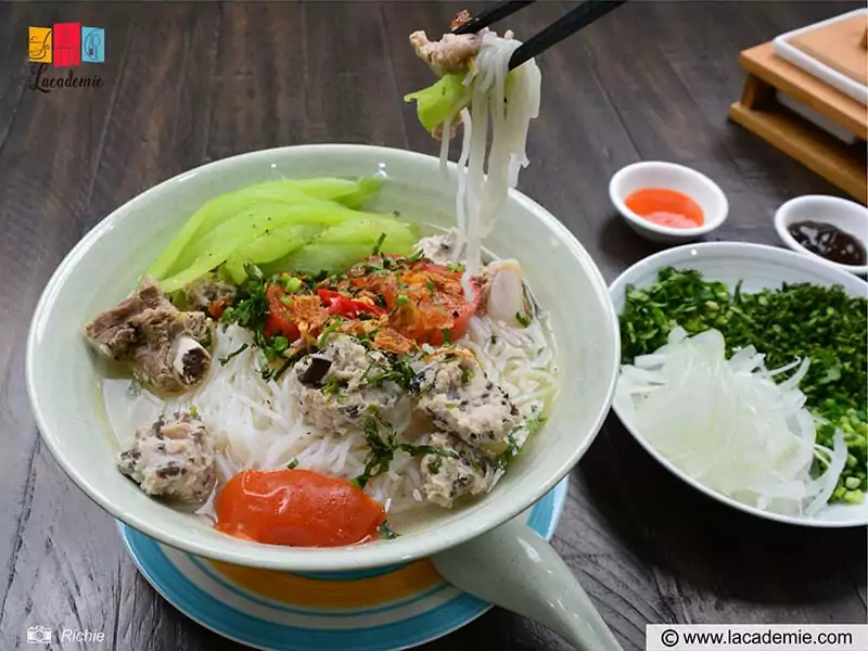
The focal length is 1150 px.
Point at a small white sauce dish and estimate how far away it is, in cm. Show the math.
Position in the image: (668, 182)
Opposite edges: (609, 183), (728, 213)
Apparent size = √((728 - 609)² + (213 - 183)²) = 123 px
Actual size ≈ 6.9 cm
Depth = focal length × actual size / apparent size = 1150 × 6.9 / 123 = 64.5 cm
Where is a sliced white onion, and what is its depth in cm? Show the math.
Position in the image: (730, 423)
Opposite edges: (635, 360), (832, 488)
Apparent size = √((832 - 635)² + (488 - 360)²) = 235 px
Actual size ≈ 9.9 cm
Depth = focal length × actual size / apparent size = 1150 × 9.9 / 235 = 48.4 cm
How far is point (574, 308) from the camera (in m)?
0.45
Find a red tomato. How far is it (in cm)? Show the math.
Position in the image: (297, 509)
Opposite edges: (217, 502), (384, 518)
Apparent size = √((384 - 217)² + (518 - 502)²) = 168 px
Actual size ≈ 5.8 cm
Depth = focal length × actual size / apparent size = 1150 × 5.8 / 168 = 39.7 cm
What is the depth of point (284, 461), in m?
0.42
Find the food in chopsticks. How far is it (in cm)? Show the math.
Position in the image: (474, 110)
Opposite edges: (466, 16), (470, 292)
Apparent size = √((470 - 466)² + (292 - 16)²) = 276 px
Actual size ≈ 10.0 cm
Depth = focal length × actual size / apparent size = 1150 × 10.0 / 276 = 41.7 cm
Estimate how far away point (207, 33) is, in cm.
77.6
